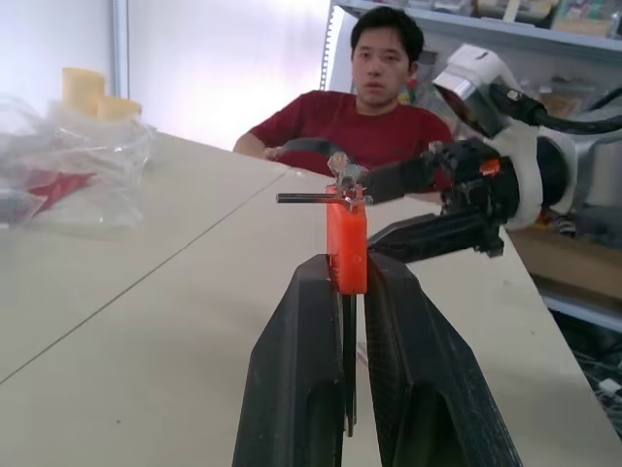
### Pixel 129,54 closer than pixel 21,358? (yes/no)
No

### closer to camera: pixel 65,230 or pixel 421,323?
Pixel 421,323

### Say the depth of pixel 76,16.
828 mm

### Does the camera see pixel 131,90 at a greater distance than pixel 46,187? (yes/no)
Yes

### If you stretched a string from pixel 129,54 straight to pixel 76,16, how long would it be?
155 mm

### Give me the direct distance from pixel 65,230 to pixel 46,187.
86 mm

